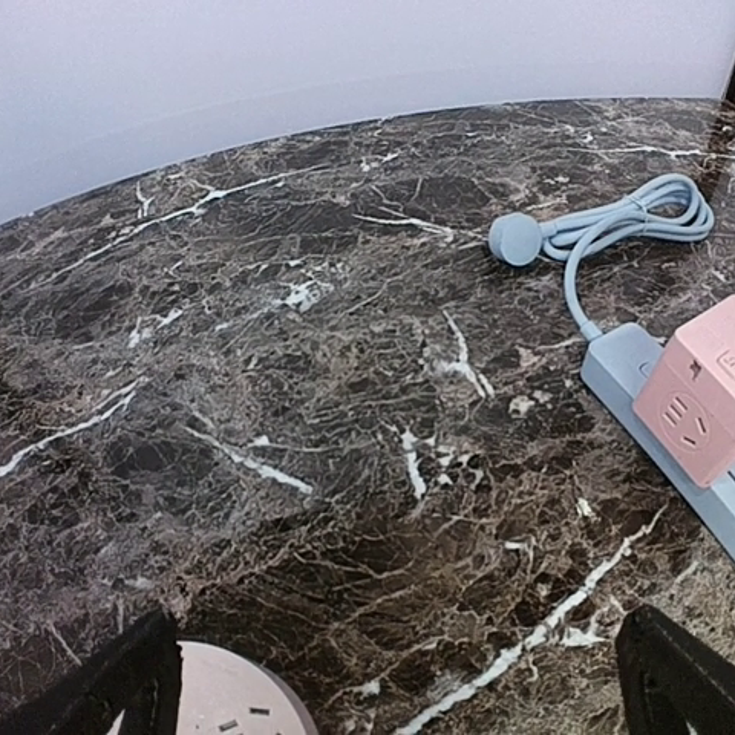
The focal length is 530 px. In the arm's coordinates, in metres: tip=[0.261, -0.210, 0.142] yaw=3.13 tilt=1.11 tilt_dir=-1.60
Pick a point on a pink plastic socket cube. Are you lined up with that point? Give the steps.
Pink plastic socket cube: at (729, 374)
Spot straight below the gripper: (398, 695)
Gap right in the image ≈ 0.142 m
Gap up in the image ≈ 0.103 m
Image right, in the arm's axes = (cos(yaw), sin(yaw)) = (cos(3.13), sin(3.13)) = (-1.000, 0.012)
Image up, in the arm's axes = (-sin(yaw), cos(yaw)) = (-0.012, -1.000)
Move = gap right × image right + gap up × image up = 0.142 × (-1.000, 0.012) + 0.103 × (-0.012, -1.000) = (-0.143, -0.101) m
Goal = tip + move = (0.261, -0.210) + (-0.143, -0.101) = (0.118, -0.311) m
Length of the move = √((-0.143)² + (-0.101)²) = 0.175 m
Lined up (within 0.02 m)? 0.175 ≥ 0.02, so no
